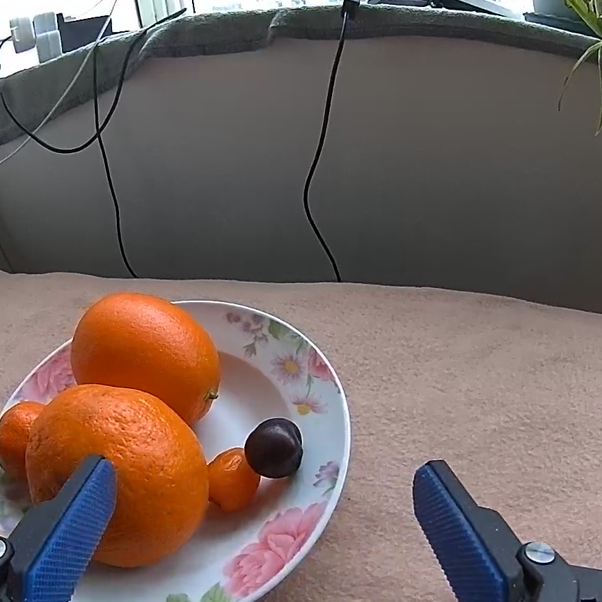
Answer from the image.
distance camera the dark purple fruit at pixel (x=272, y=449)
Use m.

0.165m.

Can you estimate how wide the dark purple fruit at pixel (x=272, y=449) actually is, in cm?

About 2.4cm across.

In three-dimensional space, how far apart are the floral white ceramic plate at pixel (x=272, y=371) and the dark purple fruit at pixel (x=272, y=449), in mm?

~58mm

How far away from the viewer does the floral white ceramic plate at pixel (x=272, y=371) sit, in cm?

Roughly 21.6cm.

